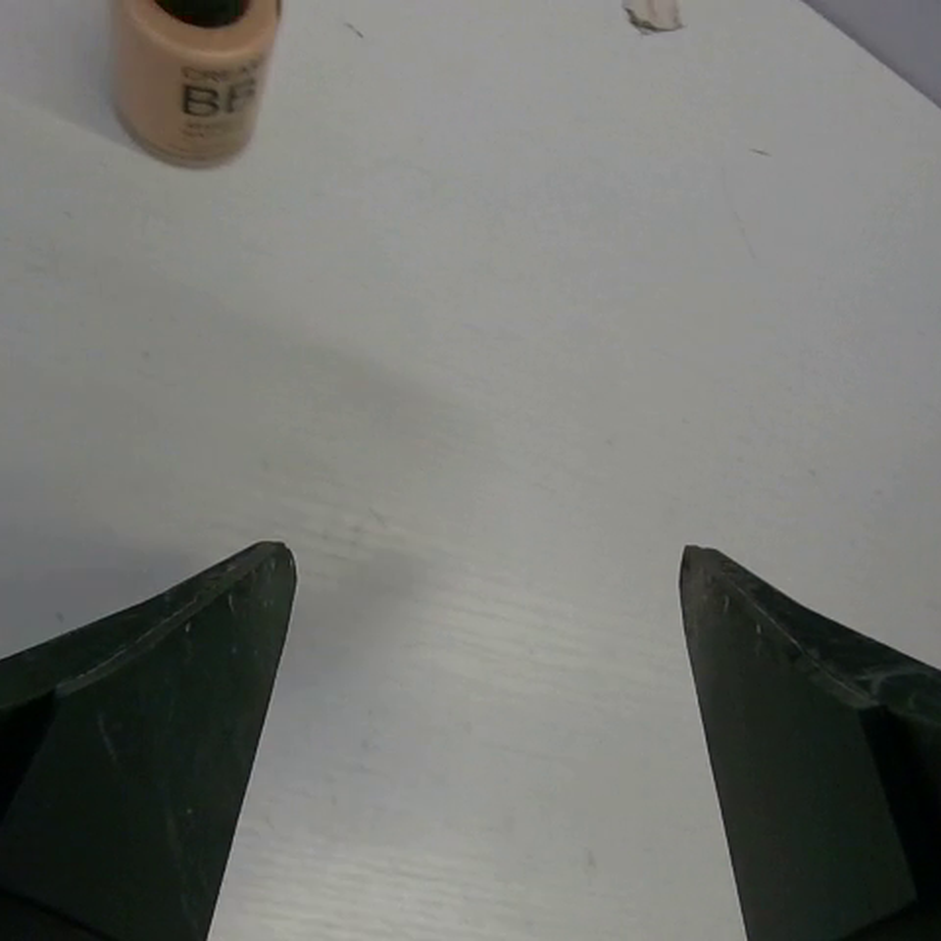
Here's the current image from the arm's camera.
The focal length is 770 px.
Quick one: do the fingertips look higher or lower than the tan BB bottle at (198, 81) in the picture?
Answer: The fingertips are lower in the picture.
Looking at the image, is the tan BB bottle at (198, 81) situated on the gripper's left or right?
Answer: That's left.
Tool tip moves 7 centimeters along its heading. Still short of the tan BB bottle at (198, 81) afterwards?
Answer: yep
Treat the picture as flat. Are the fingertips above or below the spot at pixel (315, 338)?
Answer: The fingertips appear below the spot at pixel (315, 338) in the picture.
